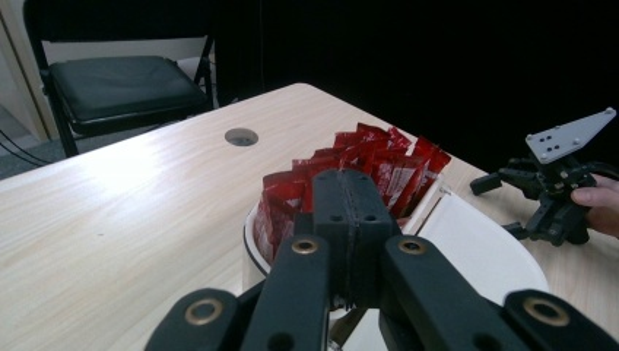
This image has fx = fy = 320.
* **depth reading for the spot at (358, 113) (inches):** 24.1
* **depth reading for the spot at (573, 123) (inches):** 14.0
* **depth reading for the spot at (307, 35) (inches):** 52.7
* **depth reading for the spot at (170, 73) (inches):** 43.5
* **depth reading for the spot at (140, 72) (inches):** 42.0
